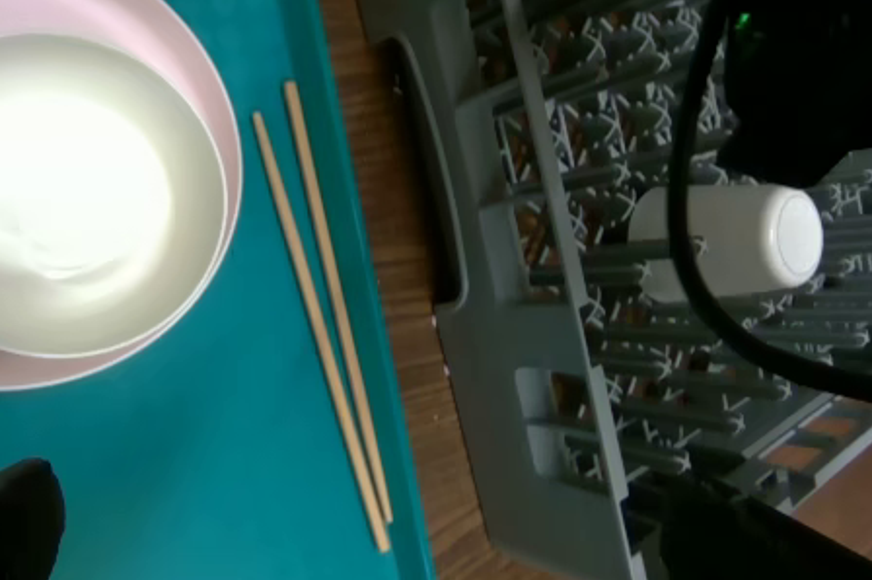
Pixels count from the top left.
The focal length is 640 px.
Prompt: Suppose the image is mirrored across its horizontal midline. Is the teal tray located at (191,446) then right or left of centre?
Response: left

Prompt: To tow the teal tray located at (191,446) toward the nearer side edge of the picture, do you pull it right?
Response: no

